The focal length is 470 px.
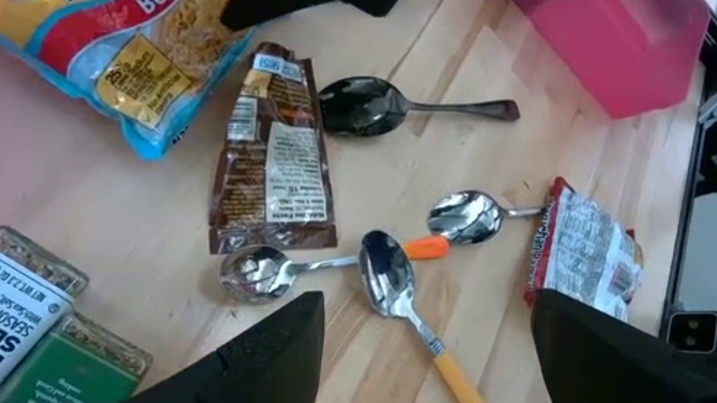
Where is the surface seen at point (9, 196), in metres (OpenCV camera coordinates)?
(-0.170, -0.002, 0.240)

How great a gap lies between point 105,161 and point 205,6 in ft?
0.332

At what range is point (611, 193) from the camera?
466 mm

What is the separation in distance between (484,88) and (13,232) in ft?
1.150

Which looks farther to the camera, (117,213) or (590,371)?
(117,213)

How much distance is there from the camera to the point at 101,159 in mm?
263

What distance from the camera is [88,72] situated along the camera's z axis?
0.245 m

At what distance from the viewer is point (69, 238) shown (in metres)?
0.246

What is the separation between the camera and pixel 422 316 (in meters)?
0.329

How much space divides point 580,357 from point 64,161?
0.863 feet

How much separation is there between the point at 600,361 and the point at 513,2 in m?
0.466

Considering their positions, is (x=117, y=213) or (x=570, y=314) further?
(x=117, y=213)

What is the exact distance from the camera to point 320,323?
0.100 meters

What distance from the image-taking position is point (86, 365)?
200 mm

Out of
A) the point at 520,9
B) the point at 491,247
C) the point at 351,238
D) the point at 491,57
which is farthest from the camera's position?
the point at 520,9

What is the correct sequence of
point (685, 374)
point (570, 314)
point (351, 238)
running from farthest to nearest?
point (351, 238) → point (570, 314) → point (685, 374)

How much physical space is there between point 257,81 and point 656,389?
0.839 ft

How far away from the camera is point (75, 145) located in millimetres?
259

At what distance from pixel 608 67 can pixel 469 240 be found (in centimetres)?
25.7

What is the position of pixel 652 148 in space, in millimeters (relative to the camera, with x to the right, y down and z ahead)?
(338, -62, 525)

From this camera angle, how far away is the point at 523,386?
35.2cm

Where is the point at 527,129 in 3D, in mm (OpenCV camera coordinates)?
(157, -67, 431)

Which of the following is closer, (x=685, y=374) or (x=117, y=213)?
(x=685, y=374)
